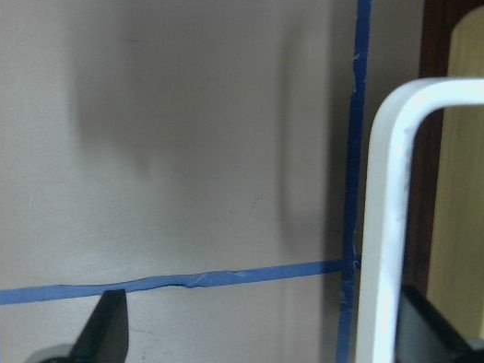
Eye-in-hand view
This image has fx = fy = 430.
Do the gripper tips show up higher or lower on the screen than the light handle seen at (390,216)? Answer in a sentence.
The gripper tips are lower in the 2D image.
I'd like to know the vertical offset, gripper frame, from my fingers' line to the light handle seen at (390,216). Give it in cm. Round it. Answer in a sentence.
The up/down move of the end effector in its own frame that lines it up with the light handle seen at (390,216) is 3 cm up.
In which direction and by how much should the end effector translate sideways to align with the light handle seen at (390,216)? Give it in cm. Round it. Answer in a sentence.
Seen from the wrist camera, the light handle seen at (390,216) is offset from the fingertips by 5 cm to the right.
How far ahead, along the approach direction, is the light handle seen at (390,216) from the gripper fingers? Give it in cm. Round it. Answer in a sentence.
The forward distance from the fingertips along the gripper's pointing direction to the light handle seen at (390,216) is 1 cm.
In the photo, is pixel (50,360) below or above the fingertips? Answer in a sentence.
In the photo, pixel (50,360) is below the fingertips.
